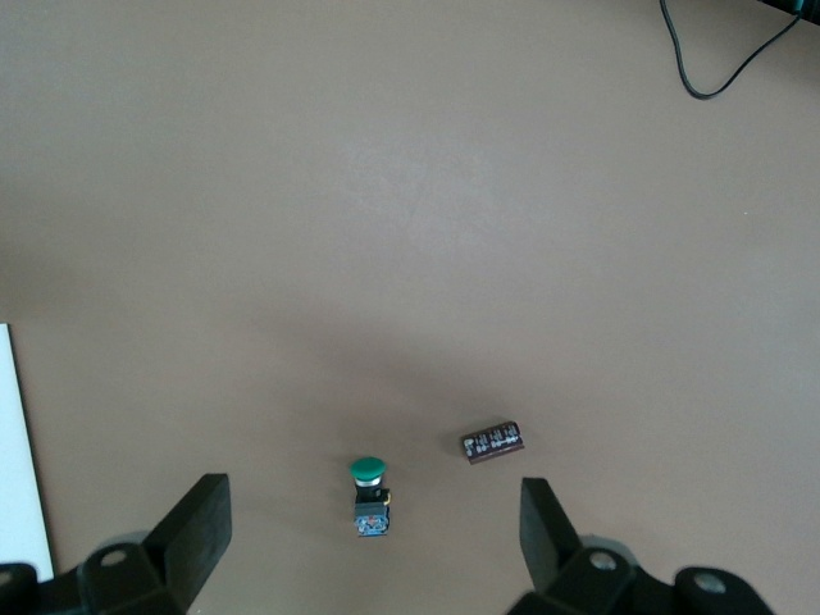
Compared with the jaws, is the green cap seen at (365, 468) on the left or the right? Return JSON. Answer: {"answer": "left"}
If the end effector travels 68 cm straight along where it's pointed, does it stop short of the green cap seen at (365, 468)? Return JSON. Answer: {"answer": false}
